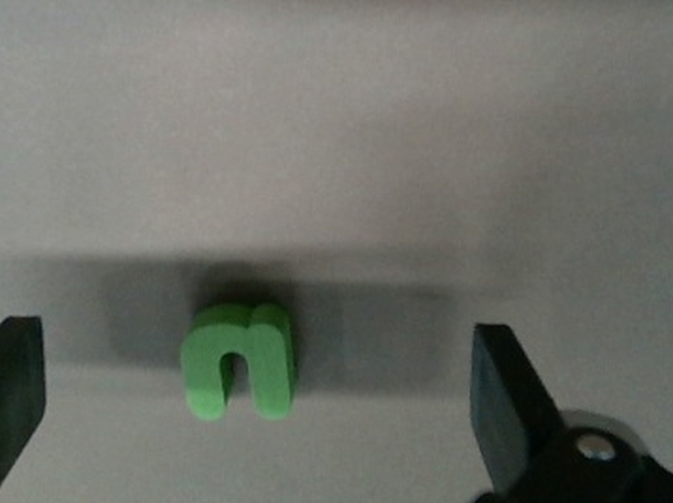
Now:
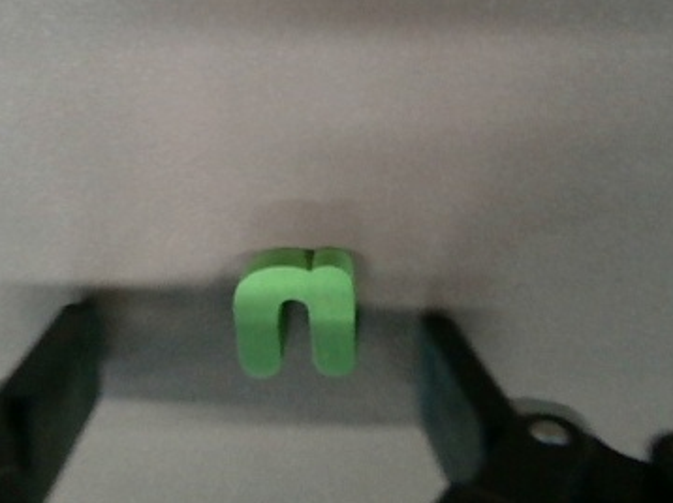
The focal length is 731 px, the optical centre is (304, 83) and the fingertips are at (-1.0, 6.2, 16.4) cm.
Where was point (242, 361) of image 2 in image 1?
[190, 403]
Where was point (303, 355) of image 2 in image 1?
[246, 400]
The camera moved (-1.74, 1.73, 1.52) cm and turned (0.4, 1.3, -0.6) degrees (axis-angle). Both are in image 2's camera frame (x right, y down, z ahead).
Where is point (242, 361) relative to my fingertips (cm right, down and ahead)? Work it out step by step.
Same point in image 1: (190, 403)
Lens distortion: small
Corrected for the turn = (190, 403) rotated by (-0.4, -1.3, 0.6) degrees = (169, 409)
Disparity in x = 169 - 242 = -73 px
Pixels from centre = 169 - 304 = -135 px
Depth = (focal length * move right - pixels from centre * move ahead) / disparity = (731 * (-1.74) - (-135) * 1.52) / (-73) = (-1271.94 - (-205.2)) / (-73) = -1066.74 / (-73) = 14.6 cm
Right of the camera = (x - centre x) * depth / focal length = (242 - 304) * 14.6 / 731 = -1.2 cm
Down from the camera = (y - centre y) * depth / focal length = (361 - 83) * 14.6 / 731 = 5.6 cm
Offset = (right, down, depth) - fingertips = (-1.2, 5.6, 14.6) - (-1.0, 6.2, 16.4) = (-0.2, -0.6, -1.8) cm
Between the fingers? yes
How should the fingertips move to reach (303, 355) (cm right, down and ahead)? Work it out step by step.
Same point in image 1: (246, 400)
Lens distortion: small
Corrected for the turn = (246, 400) rotated by (-0.4, -1.3, 0.6) degrees = (226, 406)
Disparity in x = 226 - 303 = -77 px
Pixels from centre = 226 - 304 = -78 px
Depth = (focal length * move right - pixels from centre * move ahead) / disparity = (731 * (-1.74) - (-78) * 1.52) / (-77) = (-1271.94 - (-118.56)) / (-77) = -1153.38 / (-77) = 15.0 cm
Right of the camera = (x - centre x) * depth / focal length = (303 - 304) * 15.0 / 731 = 0.0 cm
Down from the camera = (y - centre y) * depth / focal length = (355 - 83) * 15.0 / 731 = 5.6 cm
Offset = (right, down, depth) - fingertips = (0.0, 5.6, 15.0) - (-1.0, 6.2, 16.4) = (1.0, -0.6, -1.4) cm
Between the fingers? yes
